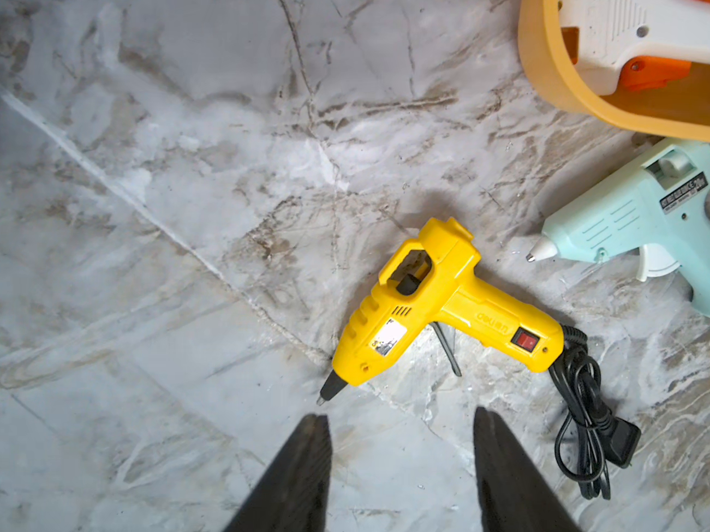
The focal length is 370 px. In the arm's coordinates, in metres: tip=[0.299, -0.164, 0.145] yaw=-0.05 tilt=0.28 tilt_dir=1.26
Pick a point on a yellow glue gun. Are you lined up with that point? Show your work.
Yellow glue gun: pixel (430, 288)
Where the gripper would land: (388, 275)
Offset right in the image ≈ 0.022 m
Offset up in the image ≈ -0.004 m
Image right, in the arm's axes = (cos(yaw), sin(yaw)) = (cos(-0.05), sin(-0.05)) = (0.999, -0.050)
Image up, in the arm's axes = (-sin(yaw), cos(yaw)) = (0.050, 0.999)
Move = offset right * image right + offset up * image up = 0.022 * (0.999, -0.050) + (-0.004) * (0.050, 0.999) = (0.022, -0.005) m
Target = tip + move = (0.299, -0.164) + (0.022, -0.005) = (0.321, -0.169) m
Length of the move = sqrt(0.022^2 + (-0.005)^2) = 0.023 m
Lined up (within 0.02 m)? 0.023 >= 0.02, so no
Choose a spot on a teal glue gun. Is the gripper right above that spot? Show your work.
Teal glue gun: pixel (645, 208)
Where the gripper would land: (388, 275)
Offset right in the image ≈ 0.137 m
Offset up in the image ≈ 0.037 m
Image right, in the arm's axes = (cos(yaw), sin(yaw)) = (cos(-0.05), sin(-0.05)) = (0.999, -0.050)
Image up, in the arm's axes = (-sin(yaw), cos(yaw)) = (0.050, 0.999)
Move = offset right * image right + offset up * image up = 0.137 * (0.999, -0.050) + 0.037 * (0.050, 0.999) = (0.139, 0.030) m
Target = tip + move = (0.299, -0.164) + (0.139, 0.030) = (0.438, -0.134) m
Length of the move = sqrt(0.139^2 + 0.030^2) = 0.142 m
Lined up (within 0.02 m)? 0.142 >= 0.02, so no
